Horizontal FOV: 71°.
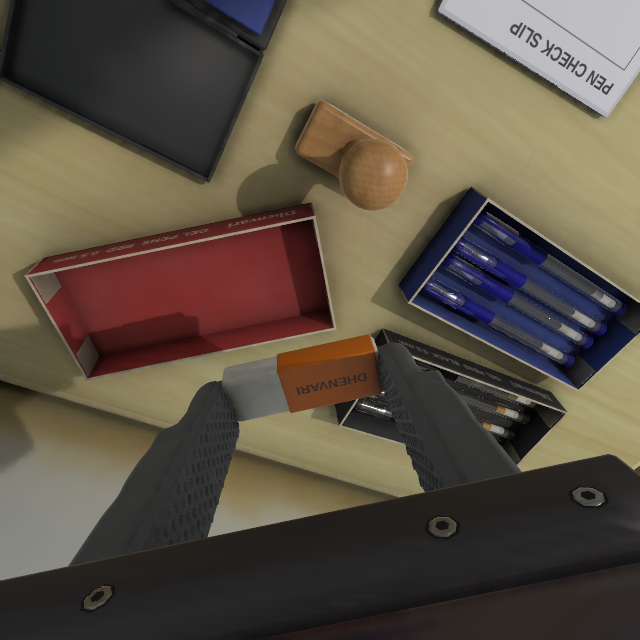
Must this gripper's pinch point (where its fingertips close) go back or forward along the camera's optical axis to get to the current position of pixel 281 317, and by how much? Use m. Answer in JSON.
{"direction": "forward", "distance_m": 0.130}

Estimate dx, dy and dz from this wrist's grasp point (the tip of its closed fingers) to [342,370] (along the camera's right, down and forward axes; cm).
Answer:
(1.4, -0.9, -1.0)

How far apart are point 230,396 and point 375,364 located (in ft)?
0.190

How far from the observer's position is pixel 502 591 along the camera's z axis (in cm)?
5.2

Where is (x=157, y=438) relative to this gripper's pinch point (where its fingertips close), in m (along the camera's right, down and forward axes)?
(-0.045, 0.008, -0.044)

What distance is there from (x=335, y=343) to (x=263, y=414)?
0.041 meters

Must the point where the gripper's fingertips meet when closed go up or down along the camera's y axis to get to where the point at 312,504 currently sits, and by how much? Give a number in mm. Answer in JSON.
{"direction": "down", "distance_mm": 129}

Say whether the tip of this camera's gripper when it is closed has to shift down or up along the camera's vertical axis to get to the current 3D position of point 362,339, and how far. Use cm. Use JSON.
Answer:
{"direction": "up", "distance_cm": 2.1}

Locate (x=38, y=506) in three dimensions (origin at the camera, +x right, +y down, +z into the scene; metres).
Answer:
(-0.171, 0.113, 0.272)

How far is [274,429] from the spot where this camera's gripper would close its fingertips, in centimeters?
19.9

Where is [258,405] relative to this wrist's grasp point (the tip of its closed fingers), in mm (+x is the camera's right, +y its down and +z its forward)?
(-19, 6, -5)

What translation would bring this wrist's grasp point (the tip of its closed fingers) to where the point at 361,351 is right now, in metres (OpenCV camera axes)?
(0.021, -0.017, -0.013)

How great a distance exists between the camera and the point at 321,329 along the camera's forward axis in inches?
11.57

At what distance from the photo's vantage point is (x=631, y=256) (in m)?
0.319

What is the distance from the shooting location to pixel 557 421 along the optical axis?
36.2 cm

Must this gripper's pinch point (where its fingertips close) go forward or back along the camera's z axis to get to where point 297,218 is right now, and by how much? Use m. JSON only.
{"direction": "forward", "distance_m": 0.070}

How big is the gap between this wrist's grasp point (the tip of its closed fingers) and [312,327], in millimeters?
117

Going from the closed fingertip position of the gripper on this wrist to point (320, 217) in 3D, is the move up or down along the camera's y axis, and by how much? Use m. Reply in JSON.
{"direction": "up", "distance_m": 0.093}

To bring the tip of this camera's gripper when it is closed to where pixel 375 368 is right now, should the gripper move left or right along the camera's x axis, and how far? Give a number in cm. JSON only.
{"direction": "right", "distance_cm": 2.7}

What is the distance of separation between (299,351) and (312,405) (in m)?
0.023
